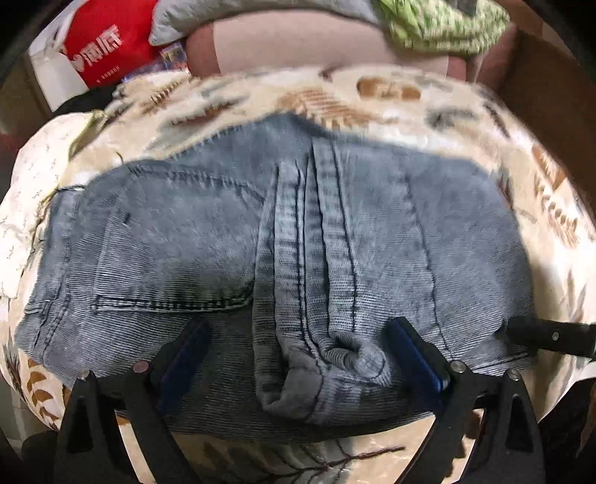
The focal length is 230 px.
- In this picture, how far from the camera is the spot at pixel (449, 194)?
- I'd estimate 160 mm.
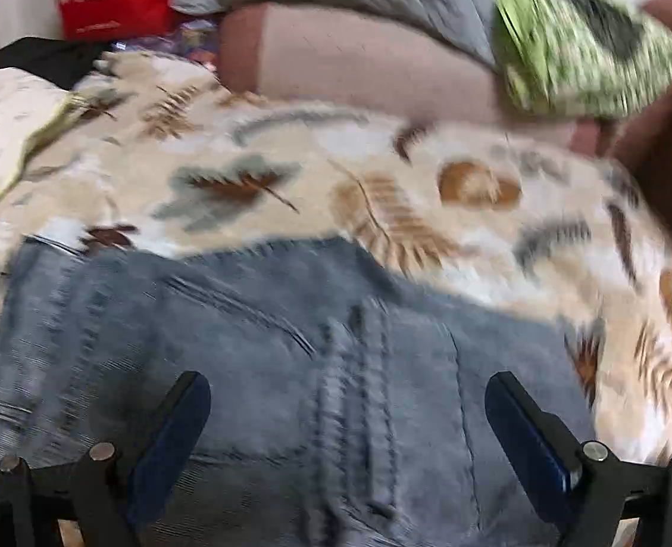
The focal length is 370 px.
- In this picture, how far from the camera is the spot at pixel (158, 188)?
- I'd estimate 355 mm.
